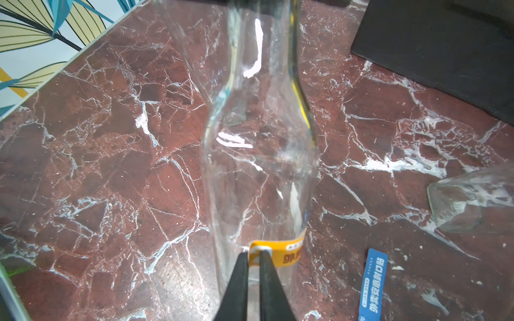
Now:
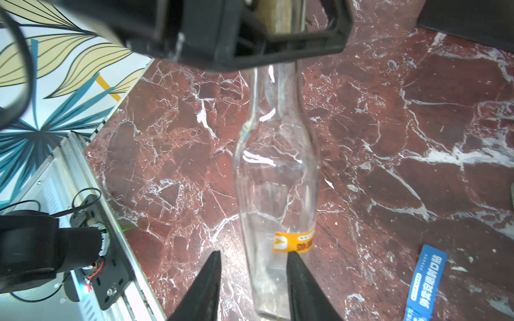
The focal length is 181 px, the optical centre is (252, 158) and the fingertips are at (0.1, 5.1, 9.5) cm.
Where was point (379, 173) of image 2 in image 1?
[328, 182]
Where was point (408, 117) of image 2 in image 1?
[348, 129]
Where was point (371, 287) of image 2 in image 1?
[327, 301]
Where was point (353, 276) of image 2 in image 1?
[309, 292]
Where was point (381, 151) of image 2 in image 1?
[329, 160]
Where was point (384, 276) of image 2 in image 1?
[338, 286]
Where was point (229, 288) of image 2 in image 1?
out of view
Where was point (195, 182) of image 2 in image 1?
[128, 199]
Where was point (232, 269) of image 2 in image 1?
[174, 306]
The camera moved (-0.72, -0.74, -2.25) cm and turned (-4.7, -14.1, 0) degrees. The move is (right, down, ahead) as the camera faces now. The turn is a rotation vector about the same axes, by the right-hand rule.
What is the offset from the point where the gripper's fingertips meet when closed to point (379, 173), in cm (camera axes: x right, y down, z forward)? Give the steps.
Match in image 1: (328, 182)
Lens distortion: small
Without the rotation = (328, 182) rotated by (4.7, 14.1, 0) degrees = (387, 169)
Shift in x = 387 - 379 = 8 px, too small to triangulate
Estimated depth ~ 22.9 cm
Right of the camera = (x - centre x) * depth / focal length = (379 - 252) * 22.9 / 181 = 16.1 cm
Down from the camera = (y - centre y) * depth / focal length = (173 - 158) * 22.9 / 181 = 1.9 cm
From the fingertips = (right, down, depth) - fingertips = (16.1, 1.9, 22.9) - (0.1, 5.1, 9.5) = (16.0, -3.2, 13.4) cm
Between the fingers? no
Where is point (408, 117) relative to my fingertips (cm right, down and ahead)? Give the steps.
Match in image 1: (348, 129)
Lens distortion: small
Without the rotation = (348, 129) rotated by (4.7, 14.1, 0) degrees = (418, 106)
Shift in y = 106 - 117 = -11 px
Pixels from centre = 106 - 158 = -52 px
Depth = (focal length * move down - pixels from centre * move ahead) / shift = (181 * (-0.74) - (-52) * (-2.25)) / (-11) = (-133.94 - 117) / (-11) = -250.94 / (-11) = 22.8 cm
Right of the camera ~ 19.7 cm
Down from the camera ~ -4.8 cm
From the fingertips = (right, down, depth) - fingertips = (19.7, -4.8, 22.8) - (0.1, 5.1, 9.5) = (19.6, -9.9, 13.3) cm
Between the fingers? no
